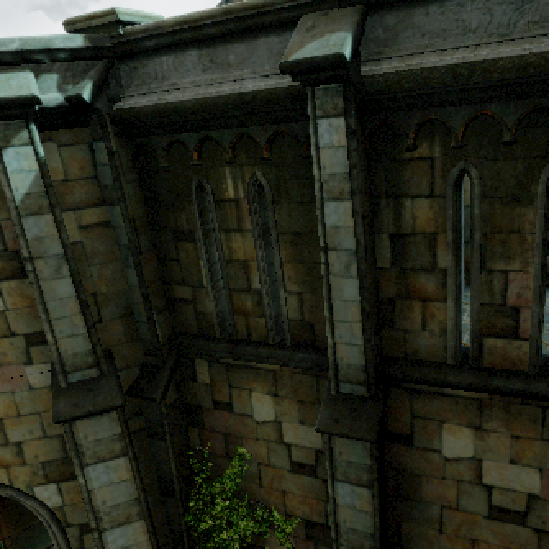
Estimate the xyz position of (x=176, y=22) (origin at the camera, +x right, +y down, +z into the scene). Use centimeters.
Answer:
(-118, -307, 680)

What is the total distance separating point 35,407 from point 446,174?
279 inches

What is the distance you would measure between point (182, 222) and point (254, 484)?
4550 millimetres

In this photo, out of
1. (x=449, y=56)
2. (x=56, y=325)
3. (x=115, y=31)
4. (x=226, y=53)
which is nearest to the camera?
(x=449, y=56)

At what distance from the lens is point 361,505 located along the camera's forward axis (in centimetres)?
713

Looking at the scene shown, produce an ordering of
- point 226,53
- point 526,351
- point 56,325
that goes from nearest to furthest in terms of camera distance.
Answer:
point 526,351
point 226,53
point 56,325

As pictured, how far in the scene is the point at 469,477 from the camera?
6793 mm

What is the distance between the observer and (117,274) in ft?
27.5

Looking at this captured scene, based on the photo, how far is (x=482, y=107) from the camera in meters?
5.52

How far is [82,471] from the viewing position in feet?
26.9

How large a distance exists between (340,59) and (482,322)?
342cm

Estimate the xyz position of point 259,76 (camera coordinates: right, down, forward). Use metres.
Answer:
(-0.16, -2.35, 6.53)

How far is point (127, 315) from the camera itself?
858 centimetres

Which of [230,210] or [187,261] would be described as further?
[187,261]

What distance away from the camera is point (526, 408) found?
6224mm

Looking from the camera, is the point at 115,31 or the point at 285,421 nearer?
the point at 115,31

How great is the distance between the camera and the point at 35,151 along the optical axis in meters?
7.32

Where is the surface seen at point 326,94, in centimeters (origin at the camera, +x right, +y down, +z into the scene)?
(60, -197, 593)

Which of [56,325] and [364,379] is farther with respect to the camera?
[56,325]

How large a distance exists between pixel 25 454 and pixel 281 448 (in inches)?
164

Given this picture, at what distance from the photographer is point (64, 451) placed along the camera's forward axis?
870 centimetres

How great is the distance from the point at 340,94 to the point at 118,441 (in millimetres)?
6126

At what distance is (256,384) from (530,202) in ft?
15.7
